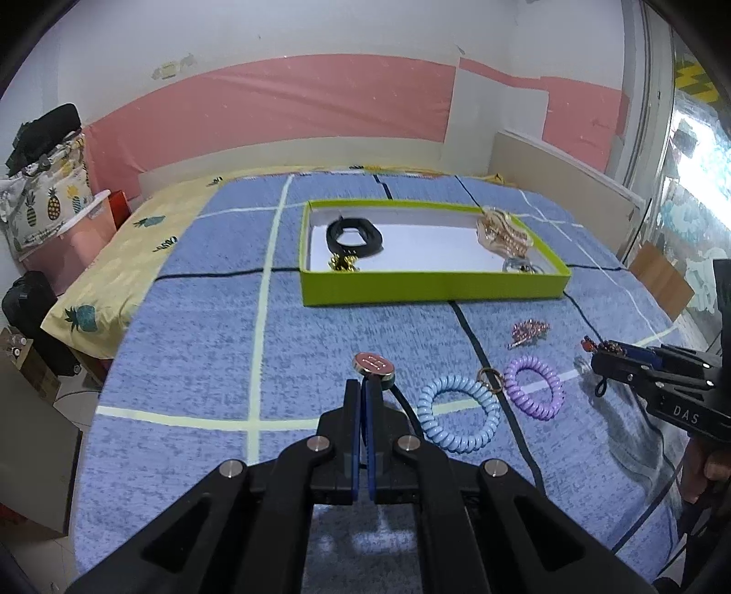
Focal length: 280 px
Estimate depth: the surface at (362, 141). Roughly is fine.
Looks like 1.23m.
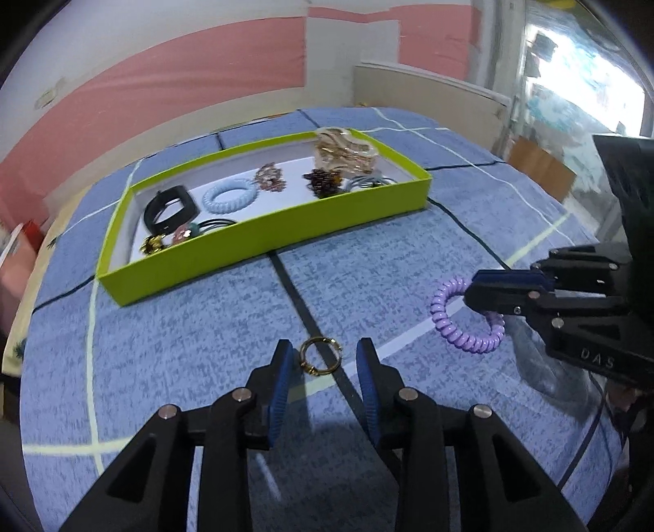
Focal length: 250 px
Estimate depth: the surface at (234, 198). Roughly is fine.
Looks like 0.22m.
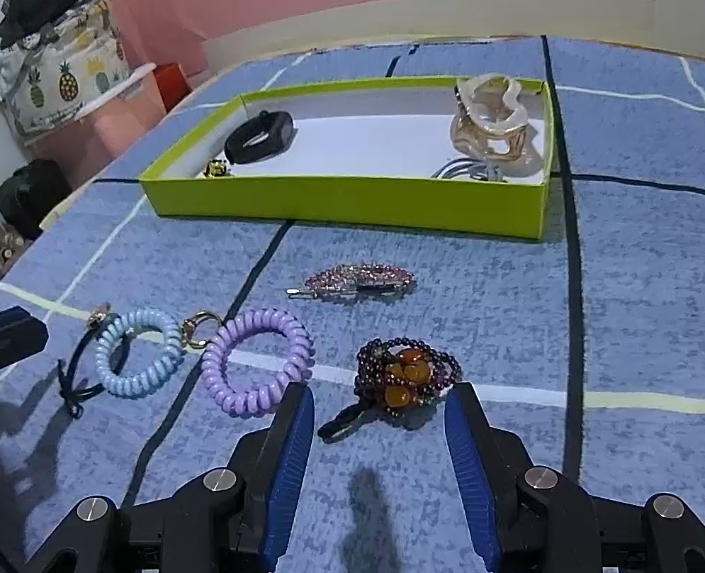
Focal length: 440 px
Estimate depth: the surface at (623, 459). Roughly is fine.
Looks like 0.12m.
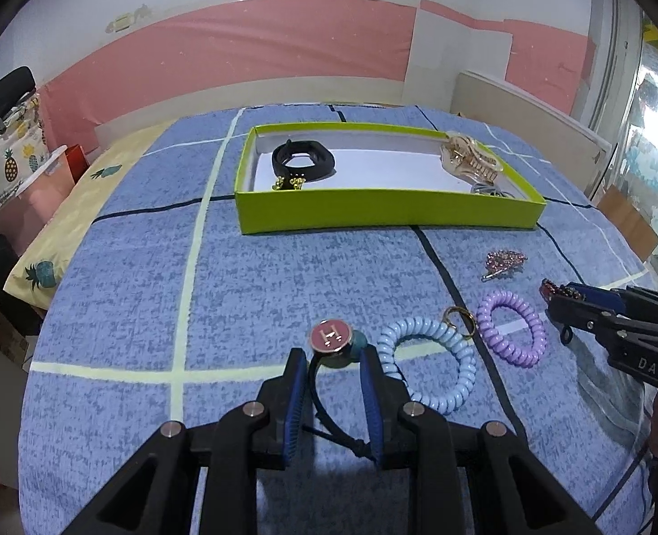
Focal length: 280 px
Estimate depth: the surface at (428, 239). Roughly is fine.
Looks like 0.19m.
